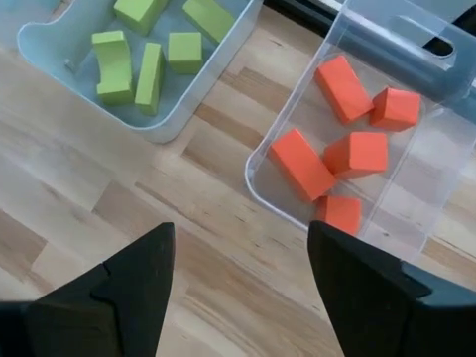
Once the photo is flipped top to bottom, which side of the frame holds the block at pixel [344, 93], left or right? right
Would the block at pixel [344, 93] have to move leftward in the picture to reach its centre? yes
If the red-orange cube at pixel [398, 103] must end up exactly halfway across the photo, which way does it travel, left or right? left
